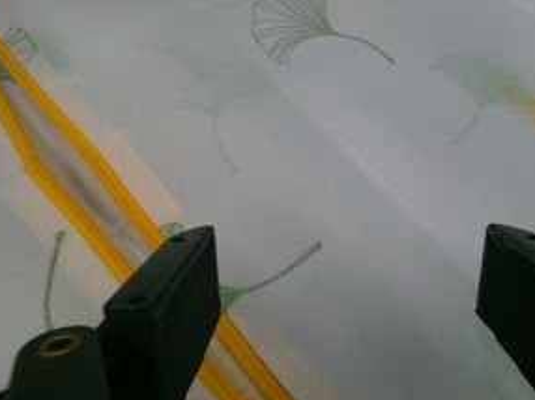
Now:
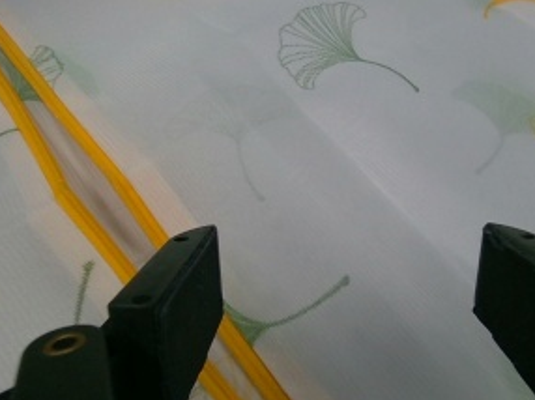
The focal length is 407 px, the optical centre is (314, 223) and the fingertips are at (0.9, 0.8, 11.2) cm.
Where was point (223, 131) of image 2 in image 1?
[198, 107]
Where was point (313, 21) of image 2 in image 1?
out of view
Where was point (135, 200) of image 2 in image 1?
[107, 172]
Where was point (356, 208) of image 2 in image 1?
[332, 178]
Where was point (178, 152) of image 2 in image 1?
[152, 127]
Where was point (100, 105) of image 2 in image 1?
[73, 84]
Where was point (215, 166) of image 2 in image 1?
[190, 140]
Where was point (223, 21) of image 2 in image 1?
out of view
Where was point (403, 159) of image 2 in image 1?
[378, 131]
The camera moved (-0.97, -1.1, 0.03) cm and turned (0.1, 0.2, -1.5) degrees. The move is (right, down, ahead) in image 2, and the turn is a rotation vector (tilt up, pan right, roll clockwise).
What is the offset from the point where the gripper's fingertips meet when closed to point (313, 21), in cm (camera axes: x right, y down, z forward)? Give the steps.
Same point in image 1: out of view, so can't triangulate
Depth ≈ 18.9 cm
Right of the camera = (x - centre x) * depth / focal length = (313 - 314) * 18.9 / 407 = 0.0 cm
Down from the camera = (y - centre y) * depth / focal length = (21 - 223) * 18.9 / 407 = -9.4 cm
Offset = (right, down, depth) - fingertips = (0.0, -9.4, 18.9) - (0.9, 0.8, 11.2) = (-0.9, -10.2, 7.7) cm
Between the fingers? no
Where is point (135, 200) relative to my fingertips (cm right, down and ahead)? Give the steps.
Same point in image 1: (107, 172)
Lens distortion: small
With the camera's turn undone = (107, 172) rotated by (-0.1, -0.2, 1.5) degrees = (107, 167)
Parallax in y = 167 - 200 = -33 px
Pixels from centre = 167 - 223 = -56 px
Depth = (focal length * move down - pixels from centre * move ahead) / parallax = (407 * (-1.1) - (-56) * 0.03) / (-33) = (-447.7 - (-1.68)) / (-33) = -446.02 / (-33) = 13.5 cm
Right of the camera = (x - centre x) * depth / focal length = (135 - 314) * 13.5 / 407 = -5.9 cm
Down from the camera = (y - centre y) * depth / focal length = (200 - 223) * 13.5 / 407 = -0.8 cm
Offset = (right, down, depth) - fingertips = (-5.9, -0.8, 13.5) - (0.9, 0.8, 11.2) = (-6.8, -1.6, 2.3) cm
Between the fingers? no
